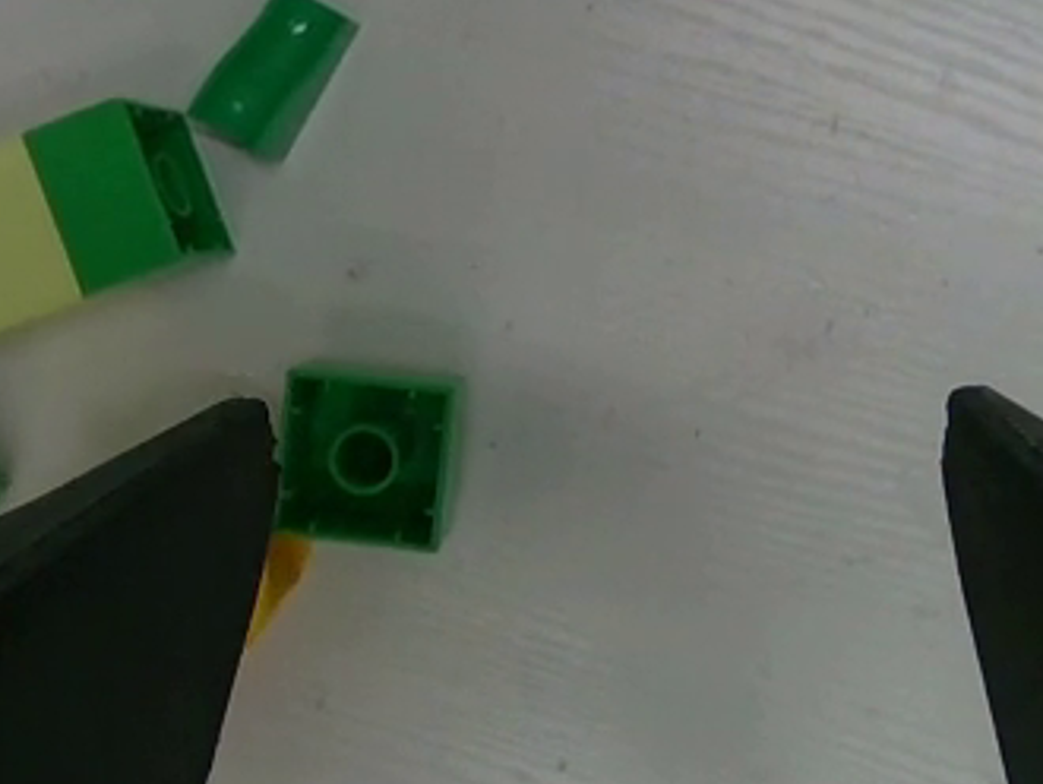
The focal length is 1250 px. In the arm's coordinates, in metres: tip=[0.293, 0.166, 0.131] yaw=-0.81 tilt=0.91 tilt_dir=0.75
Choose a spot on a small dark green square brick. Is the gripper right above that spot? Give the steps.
Small dark green square brick: at (368, 437)
Going straight down, the gripper lands at: (620, 371)
Gap right in the picture: about -0.048 m
Gap up in the picture: about -0.011 m
Picture right, in the arm's axes = (cos(yaw), sin(yaw)) = (cos(-0.81), sin(-0.81)) = (0.689, -0.724)
Picture up, in the arm's axes = (-sin(yaw), cos(yaw)) = (0.724, 0.689)
Move = gap right * picture right + gap up * picture up = -0.048 * (0.689, -0.724) + (-0.011) * (0.724, 0.689) = (-0.041, 0.027) m
Goal = tip + move = (0.293, 0.166) + (-0.041, 0.027) = (0.252, 0.193) m
Distance to move = sqrt((-0.041)^2 + 0.027^2) = 0.049 m
Lined up (within 0.02 m)? 0.049 >= 0.02, so no
